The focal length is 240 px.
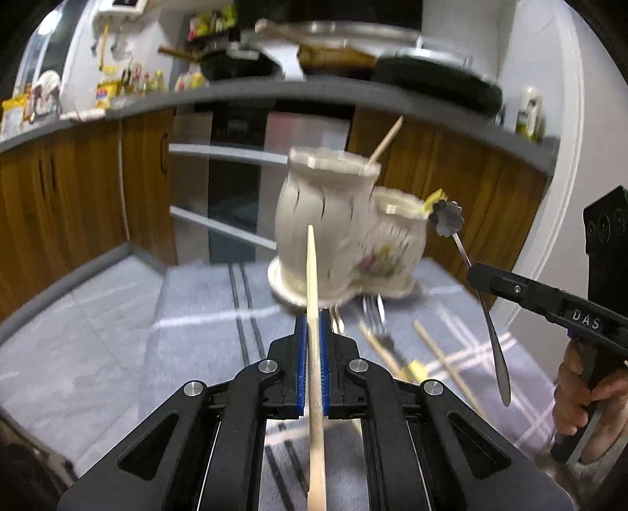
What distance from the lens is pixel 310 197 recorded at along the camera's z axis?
189mm

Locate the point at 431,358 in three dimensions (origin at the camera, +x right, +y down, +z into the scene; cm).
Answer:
(12.0, 10.2, 21.4)

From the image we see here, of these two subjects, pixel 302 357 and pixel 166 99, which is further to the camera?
pixel 166 99

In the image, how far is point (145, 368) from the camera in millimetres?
148

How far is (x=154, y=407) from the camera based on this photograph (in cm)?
12.3

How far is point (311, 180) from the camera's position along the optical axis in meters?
0.19

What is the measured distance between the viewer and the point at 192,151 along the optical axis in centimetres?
56.3

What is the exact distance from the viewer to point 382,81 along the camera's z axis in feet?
1.24

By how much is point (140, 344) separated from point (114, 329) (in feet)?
0.50

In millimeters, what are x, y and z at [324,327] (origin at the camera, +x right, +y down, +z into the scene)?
(4, 30, 104)

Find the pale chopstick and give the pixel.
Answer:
(314, 315)

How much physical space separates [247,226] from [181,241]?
35.1 cm

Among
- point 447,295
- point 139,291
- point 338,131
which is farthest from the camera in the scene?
point 139,291

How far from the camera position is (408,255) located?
0.787 feet

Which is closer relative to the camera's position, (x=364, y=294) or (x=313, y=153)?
(x=313, y=153)

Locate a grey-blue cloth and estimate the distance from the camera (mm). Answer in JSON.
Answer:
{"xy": [196, 315], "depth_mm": 215}

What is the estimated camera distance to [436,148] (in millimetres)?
389

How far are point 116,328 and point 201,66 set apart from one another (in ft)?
3.47

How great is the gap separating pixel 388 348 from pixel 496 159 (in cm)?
41.7
